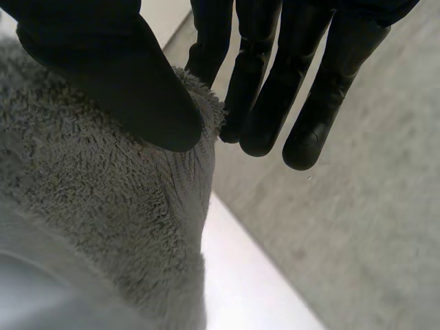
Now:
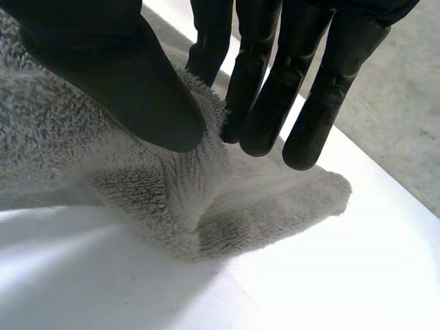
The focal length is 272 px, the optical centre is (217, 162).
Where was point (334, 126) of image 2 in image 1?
[297, 295]
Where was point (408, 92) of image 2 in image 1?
[362, 276]
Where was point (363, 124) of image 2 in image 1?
[324, 298]
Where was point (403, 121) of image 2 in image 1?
[360, 303]
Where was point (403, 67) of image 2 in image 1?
[357, 253]
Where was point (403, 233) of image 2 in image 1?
out of view
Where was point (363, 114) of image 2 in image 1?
[323, 288]
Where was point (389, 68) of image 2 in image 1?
[345, 250]
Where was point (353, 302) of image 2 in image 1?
out of view
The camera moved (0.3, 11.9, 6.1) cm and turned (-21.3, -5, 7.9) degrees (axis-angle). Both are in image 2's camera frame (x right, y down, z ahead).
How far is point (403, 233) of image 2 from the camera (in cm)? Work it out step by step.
Match in image 1: out of view, so can't triangulate
Depth ≈ 39.8 cm
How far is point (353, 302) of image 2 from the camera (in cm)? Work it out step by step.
Match in image 1: out of view, so can't triangulate
Depth ≈ 23.6 cm
